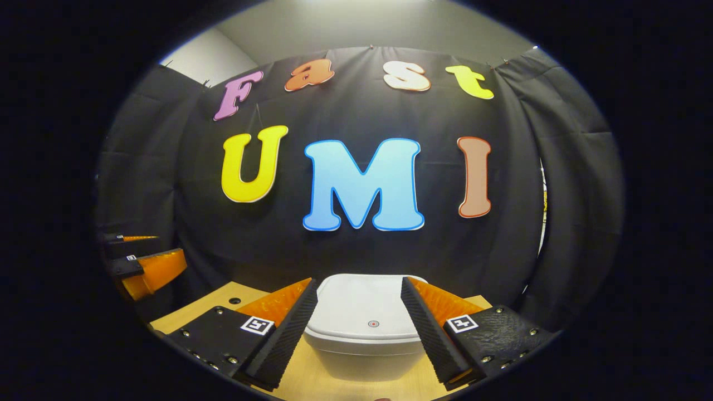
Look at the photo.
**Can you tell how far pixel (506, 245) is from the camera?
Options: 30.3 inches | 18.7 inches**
18.7 inches

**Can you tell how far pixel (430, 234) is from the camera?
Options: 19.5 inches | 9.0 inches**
19.5 inches

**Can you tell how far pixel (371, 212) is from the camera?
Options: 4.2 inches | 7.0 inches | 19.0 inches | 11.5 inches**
19.0 inches

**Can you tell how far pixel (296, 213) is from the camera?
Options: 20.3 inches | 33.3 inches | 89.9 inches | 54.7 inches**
20.3 inches

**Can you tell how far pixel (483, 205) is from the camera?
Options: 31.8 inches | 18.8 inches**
18.8 inches

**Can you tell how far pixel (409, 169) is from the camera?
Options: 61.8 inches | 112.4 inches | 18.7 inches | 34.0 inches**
18.7 inches

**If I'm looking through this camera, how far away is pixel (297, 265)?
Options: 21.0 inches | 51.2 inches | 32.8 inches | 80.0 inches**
21.0 inches

